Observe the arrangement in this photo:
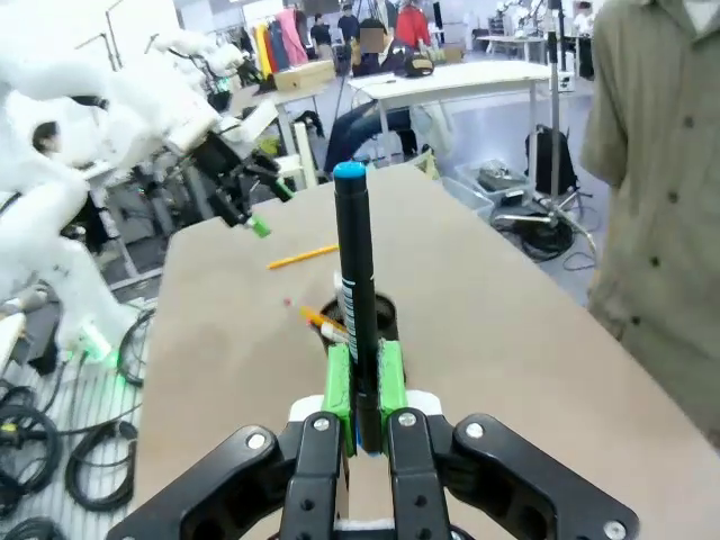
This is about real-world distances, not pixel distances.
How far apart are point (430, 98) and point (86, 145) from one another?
223.0 cm

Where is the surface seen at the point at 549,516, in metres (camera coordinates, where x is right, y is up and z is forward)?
(0.040, -0.051, 0.070)

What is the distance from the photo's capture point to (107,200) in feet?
8.674

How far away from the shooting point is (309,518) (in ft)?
0.241

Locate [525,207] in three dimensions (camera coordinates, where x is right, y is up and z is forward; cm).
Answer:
(93.8, 40.1, 217.8)

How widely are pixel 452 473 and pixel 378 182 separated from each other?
0.832 metres

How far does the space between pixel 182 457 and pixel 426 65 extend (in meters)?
2.189

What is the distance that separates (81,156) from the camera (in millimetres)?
2192

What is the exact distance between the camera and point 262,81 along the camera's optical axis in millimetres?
2553

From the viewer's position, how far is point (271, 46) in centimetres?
246.6

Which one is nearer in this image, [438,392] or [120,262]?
[438,392]

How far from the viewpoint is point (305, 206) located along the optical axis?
855 mm

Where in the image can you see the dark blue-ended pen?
(357, 259)

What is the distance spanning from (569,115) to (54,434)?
4.412 m

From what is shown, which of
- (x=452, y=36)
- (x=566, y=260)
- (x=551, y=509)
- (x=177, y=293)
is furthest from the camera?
(x=452, y=36)

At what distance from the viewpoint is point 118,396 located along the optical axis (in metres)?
0.665

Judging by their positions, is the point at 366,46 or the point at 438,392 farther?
the point at 366,46

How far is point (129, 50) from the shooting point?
275.4 cm
